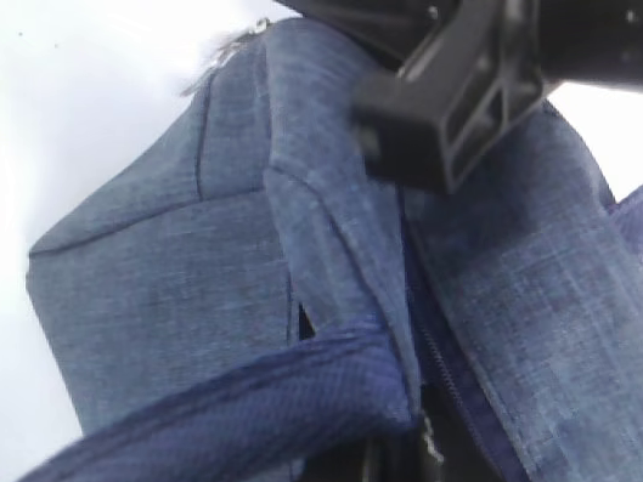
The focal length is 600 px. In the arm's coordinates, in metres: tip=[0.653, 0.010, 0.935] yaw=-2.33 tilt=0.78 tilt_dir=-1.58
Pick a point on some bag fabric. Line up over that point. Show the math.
Bag fabric: pixel (522, 361)
Spot straight below the gripper: (157, 384)
Gap right in the image ≈ 0.022 m
Gap up in the image ≈ 0.014 m
Image right, in the arm's axes = (cos(yaw), sin(yaw)) = (cos(-2.33), sin(-2.33)) = (-0.688, -0.725)
Image up, in the arm's axes = (-sin(yaw), cos(yaw)) = (0.725, -0.688)
Move = gap right × image right + gap up × image up = 0.022 × (-0.688, -0.725) + 0.014 × (0.725, -0.688) = (-0.005, -0.026) m
Target = tip + move = (0.653, 0.010) + (-0.005, -0.026) = (0.648, -0.016) m
Distance to move = √((-0.005)² + (-0.026)²) = 0.026 m
Lined up before the move (within 0.02 m)? 0.026 ≥ 0.02, so no
